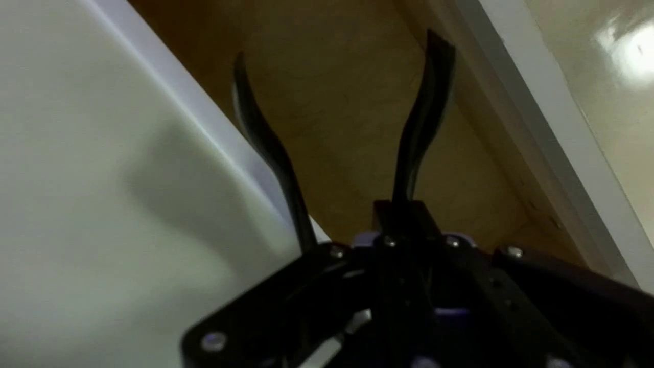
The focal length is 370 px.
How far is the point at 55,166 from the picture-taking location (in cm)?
17.6

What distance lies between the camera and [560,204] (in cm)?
26.2

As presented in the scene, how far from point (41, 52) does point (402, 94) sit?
25.6cm

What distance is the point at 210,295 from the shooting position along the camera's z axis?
0.20 metres

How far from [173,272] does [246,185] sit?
0.210 ft

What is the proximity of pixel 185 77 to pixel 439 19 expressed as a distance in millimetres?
157

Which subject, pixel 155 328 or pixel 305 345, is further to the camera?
pixel 155 328

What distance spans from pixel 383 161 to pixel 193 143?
217 mm

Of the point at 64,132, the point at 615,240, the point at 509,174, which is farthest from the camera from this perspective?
the point at 509,174

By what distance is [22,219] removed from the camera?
0.603ft

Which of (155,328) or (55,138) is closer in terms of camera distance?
(55,138)

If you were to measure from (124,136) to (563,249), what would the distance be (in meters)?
0.34

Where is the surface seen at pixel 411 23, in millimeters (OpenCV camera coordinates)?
(64, -129, 298)

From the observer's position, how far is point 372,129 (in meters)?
0.35

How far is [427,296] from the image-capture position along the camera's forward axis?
93 millimetres

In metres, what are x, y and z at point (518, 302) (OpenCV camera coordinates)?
(0.045, 0.028, 0.091)

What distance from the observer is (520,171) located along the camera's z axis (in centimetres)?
30.4

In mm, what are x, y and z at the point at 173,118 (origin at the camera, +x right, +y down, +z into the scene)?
(-71, -30, 170)

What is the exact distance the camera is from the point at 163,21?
314 millimetres

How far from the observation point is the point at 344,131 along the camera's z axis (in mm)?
347

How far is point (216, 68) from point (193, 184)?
0.18 m

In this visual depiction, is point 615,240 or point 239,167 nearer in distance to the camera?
point 239,167

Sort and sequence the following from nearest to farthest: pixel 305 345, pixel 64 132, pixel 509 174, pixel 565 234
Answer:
pixel 305 345, pixel 64 132, pixel 565 234, pixel 509 174
